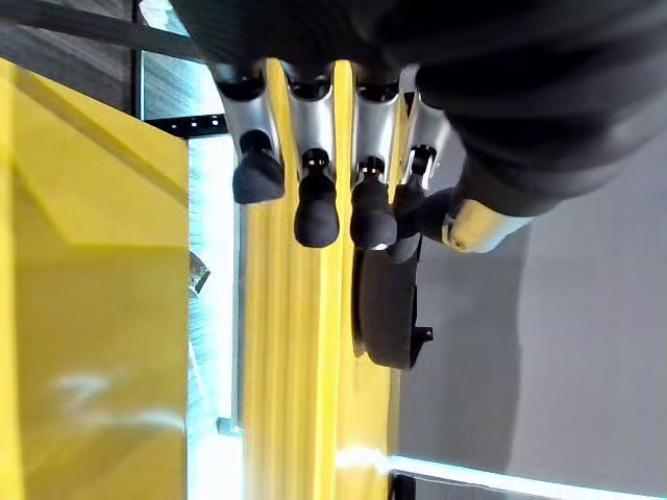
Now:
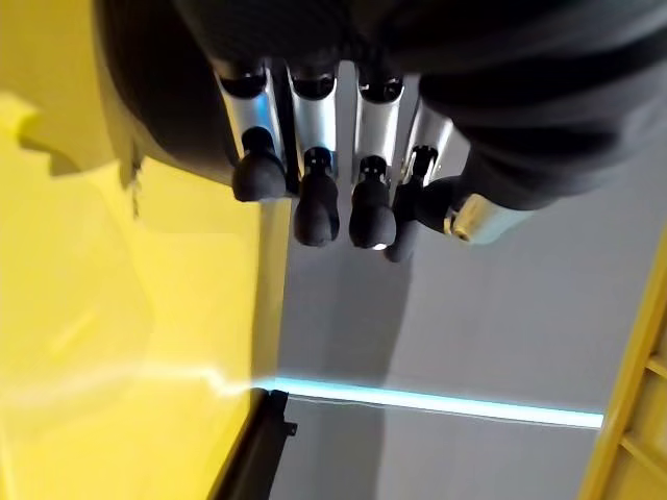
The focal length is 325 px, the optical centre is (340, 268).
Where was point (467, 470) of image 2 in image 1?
out of view
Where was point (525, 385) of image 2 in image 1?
out of view
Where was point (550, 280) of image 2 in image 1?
out of view
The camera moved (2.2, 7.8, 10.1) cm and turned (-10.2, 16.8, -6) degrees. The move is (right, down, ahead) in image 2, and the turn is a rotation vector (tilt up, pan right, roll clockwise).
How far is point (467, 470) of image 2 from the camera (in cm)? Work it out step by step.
In image 1: out of view, so can't triangulate
Estimated depth ≈ 79.2 cm
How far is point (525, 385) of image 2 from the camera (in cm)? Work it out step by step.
In image 1: out of view, so can't triangulate
Estimated depth ≈ 75.1 cm
